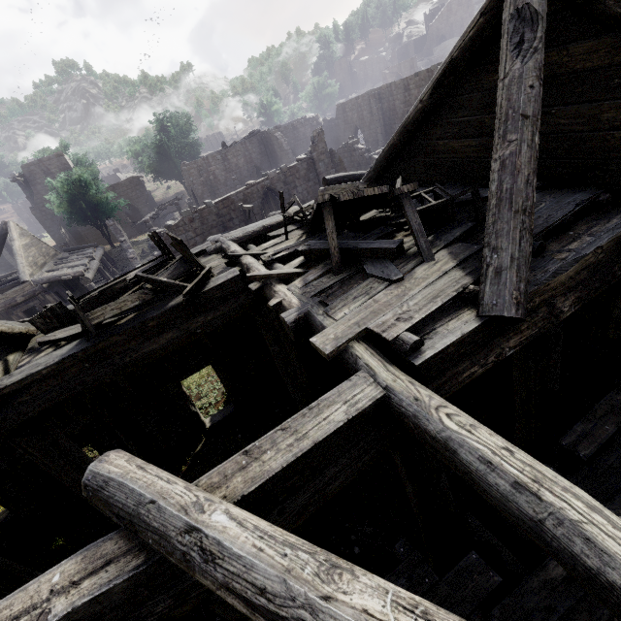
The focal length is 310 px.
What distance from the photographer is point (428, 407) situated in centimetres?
256

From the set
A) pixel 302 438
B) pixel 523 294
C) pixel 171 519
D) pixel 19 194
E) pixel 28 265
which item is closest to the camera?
pixel 171 519

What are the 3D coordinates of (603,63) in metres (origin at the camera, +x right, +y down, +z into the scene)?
(3.66, -3.09, 3.89)

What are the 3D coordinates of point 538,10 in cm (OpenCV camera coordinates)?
(256, -338, 350)

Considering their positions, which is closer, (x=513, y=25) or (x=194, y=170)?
(x=513, y=25)

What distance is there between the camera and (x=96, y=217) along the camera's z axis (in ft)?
98.3

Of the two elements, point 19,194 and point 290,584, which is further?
point 19,194

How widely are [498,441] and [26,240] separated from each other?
26.8 meters

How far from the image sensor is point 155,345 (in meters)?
5.70

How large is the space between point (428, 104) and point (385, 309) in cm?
482

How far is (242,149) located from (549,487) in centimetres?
4159

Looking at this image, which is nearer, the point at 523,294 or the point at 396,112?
the point at 523,294

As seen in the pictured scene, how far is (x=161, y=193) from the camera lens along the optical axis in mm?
59875

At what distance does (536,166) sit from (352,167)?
85.7 feet

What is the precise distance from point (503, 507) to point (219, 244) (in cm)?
741

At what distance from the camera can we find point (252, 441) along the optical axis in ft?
31.7

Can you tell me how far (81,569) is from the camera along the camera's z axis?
2.33 meters

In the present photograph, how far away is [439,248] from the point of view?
427 centimetres

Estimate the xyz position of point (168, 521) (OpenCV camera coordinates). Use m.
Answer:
(-0.96, 1.43, 2.10)

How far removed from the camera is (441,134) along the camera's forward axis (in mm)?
6320

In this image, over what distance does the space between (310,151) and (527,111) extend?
805 inches

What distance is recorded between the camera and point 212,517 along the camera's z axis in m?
2.01

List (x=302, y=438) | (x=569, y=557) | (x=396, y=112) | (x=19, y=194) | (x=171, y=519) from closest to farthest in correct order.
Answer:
1. (x=569, y=557)
2. (x=171, y=519)
3. (x=302, y=438)
4. (x=396, y=112)
5. (x=19, y=194)
